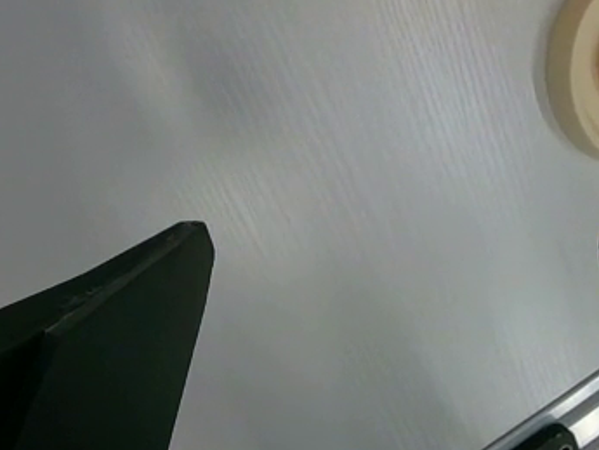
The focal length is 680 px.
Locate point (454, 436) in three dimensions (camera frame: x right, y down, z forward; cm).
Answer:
(8.8, 12.0, 39.0)

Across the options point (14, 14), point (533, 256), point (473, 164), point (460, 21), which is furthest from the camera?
point (533, 256)

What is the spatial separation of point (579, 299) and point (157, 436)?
0.324m

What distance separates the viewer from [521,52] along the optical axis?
341mm

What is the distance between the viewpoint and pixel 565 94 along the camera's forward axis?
341mm

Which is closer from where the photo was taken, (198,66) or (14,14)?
(14,14)

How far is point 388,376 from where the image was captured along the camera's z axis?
0.368m

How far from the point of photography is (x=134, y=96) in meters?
0.298

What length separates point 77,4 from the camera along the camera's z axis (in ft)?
0.929

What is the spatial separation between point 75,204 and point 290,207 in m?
0.094

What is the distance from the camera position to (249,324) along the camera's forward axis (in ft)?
1.111

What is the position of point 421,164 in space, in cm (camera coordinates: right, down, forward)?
(6.2, -3.1, 34.2)

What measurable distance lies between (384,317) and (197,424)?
104mm

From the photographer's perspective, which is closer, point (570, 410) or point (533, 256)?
point (533, 256)

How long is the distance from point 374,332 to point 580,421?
15.9 centimetres

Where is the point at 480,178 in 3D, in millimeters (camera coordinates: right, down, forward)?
(96, -25, 353)

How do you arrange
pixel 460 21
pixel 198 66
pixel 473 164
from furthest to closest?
pixel 473 164 > pixel 460 21 > pixel 198 66

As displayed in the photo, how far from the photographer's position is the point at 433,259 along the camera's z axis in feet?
1.173

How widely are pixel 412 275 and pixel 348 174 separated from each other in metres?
0.066

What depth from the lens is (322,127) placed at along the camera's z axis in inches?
12.71

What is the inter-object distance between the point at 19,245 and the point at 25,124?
5.1 centimetres

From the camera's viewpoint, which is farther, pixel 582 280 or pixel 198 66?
pixel 582 280

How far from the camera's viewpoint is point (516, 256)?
37.1cm
